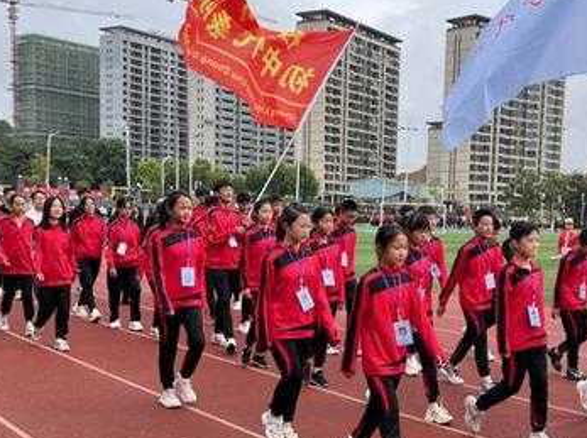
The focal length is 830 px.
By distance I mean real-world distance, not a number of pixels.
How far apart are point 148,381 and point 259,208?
246 centimetres

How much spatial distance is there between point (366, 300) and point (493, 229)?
3.00m

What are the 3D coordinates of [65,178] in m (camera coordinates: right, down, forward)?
(-20.92, -3.62, 80.02)

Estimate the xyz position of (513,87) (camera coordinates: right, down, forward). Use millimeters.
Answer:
(1770, -1063, 6659)

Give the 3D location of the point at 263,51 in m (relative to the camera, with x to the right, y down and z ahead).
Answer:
(-0.35, -2.03, 10.44)

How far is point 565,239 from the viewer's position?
18013 millimetres

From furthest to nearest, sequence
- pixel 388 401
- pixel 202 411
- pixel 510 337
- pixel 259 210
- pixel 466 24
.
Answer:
pixel 466 24 > pixel 259 210 > pixel 202 411 > pixel 510 337 > pixel 388 401

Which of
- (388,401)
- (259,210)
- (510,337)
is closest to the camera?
(388,401)

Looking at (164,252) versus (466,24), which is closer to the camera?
(164,252)

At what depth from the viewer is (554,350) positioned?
9015 mm

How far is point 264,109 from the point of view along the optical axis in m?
10.2

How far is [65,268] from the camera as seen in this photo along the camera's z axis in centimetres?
976

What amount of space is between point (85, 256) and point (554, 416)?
7.62 metres

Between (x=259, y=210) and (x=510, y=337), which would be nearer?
(x=510, y=337)

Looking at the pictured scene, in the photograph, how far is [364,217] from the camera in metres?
68.4

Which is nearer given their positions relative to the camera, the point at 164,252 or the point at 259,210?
the point at 164,252

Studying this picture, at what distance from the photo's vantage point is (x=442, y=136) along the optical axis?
7.17 m

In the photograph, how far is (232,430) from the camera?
6.32 meters

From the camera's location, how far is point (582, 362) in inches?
382

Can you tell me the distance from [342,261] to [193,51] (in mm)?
3930

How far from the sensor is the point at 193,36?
11.2 meters

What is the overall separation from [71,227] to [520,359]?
320 inches

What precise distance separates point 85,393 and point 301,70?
15.1 ft
